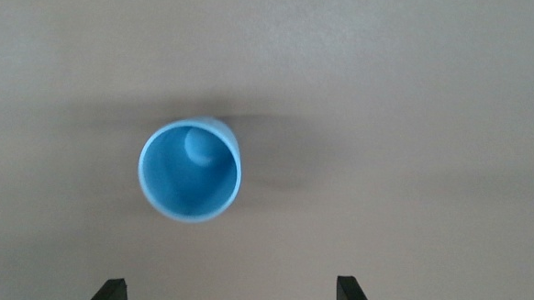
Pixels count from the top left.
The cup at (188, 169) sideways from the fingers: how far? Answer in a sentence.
For the fingers to line up with the cup at (188, 169), the hand should shift 0.055 meters to the left.

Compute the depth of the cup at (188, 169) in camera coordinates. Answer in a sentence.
The cup at (188, 169) sits 0.359 meters from the camera.

